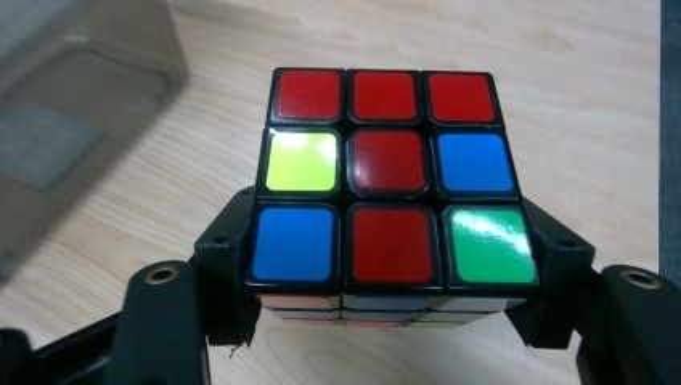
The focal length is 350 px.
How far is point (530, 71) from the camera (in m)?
0.260
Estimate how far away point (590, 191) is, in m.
0.206
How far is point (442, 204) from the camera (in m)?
0.079
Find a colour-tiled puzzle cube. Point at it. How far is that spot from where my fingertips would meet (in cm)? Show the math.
Where the fingertips would meet: at (367, 212), depth ≈ 11.2 cm
Colour-tiled puzzle cube: at (391, 236), depth ≈ 7.3 cm
Ahead = object depth - fingertip depth = 7.3 - 11.2 = -3.9 cm
Right of the fingertips ≈ 0.2 cm
Down from the fingertips ≈ 0.3 cm
Total distance = sqrt(ahead^2 + right^2 + down^2) = sqrt((-3.9)^2 + 0.2^2 + 0.3^2) = 3.9 cm
